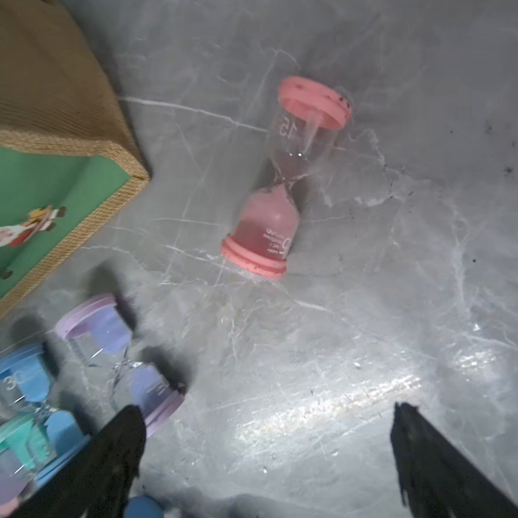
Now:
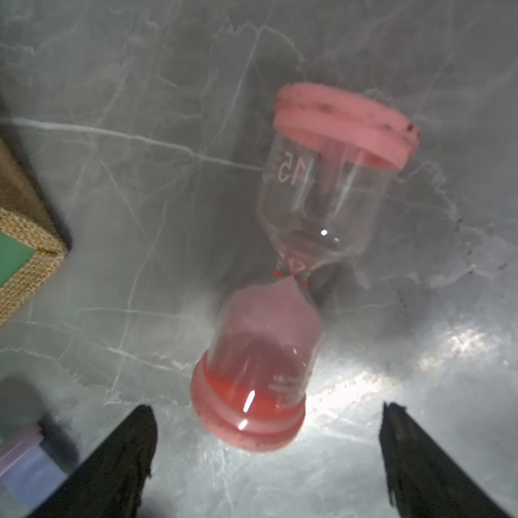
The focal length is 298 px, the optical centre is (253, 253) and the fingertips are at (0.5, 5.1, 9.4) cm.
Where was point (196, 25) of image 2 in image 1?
[241, 47]
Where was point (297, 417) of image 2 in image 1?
[280, 266]
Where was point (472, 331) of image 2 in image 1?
[392, 234]
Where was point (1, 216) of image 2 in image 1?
[118, 150]
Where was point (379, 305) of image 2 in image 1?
[337, 217]
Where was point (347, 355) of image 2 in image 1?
[316, 250]
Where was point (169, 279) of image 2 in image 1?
[210, 200]
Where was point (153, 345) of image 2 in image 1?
[196, 243]
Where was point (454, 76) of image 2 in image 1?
[384, 80]
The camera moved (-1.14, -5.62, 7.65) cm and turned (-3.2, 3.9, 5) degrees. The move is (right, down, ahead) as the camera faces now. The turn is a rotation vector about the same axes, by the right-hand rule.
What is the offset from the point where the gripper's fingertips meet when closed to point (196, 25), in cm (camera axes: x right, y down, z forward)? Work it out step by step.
Same point in image 1: (241, 47)
Lens distortion: small
Without the rotation = (241, 47) rotated by (3.2, -3.9, -5) degrees = (200, 23)
Shift in x = 200 - 196 = 4 px, too small to triangulate
Estimated depth ~ 11.5 cm
Right of the camera ~ -2.2 cm
Down from the camera ~ -8.2 cm
From the fingertips = (right, down, depth) - fingertips = (-2.2, -8.2, 11.5) - (0.5, 5.1, 9.4) = (-2.7, -13.3, 2.1) cm
Would the fingertips close on that exact spot? no
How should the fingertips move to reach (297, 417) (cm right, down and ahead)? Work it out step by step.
Same point in image 1: (280, 266)
Lens distortion: small
Without the rotation = (280, 266) rotated by (3.2, -3.9, -5) degrees = (260, 248)
Shift in y = 248 - 417 = -169 px
Pixels from centre = 248 - 253 = -5 px
Depth = (focal length * move down - pixels from centre * move ahead) / shift = (298 * (-5.62) - (-5) * 7.65) / (-169) = (-1674.76 - (-38.25)) / (-169) = -1636.51 / (-169) = 9.7 cm
Right of the camera ~ 1.4 cm
Down from the camera ~ 4.9 cm
From the fingertips = (right, down, depth) - fingertips = (1.4, 4.9, 9.7) - (0.5, 5.1, 9.4) = (0.9, -0.2, 0.3) cm
Would the fingertips close on that exact spot? yes
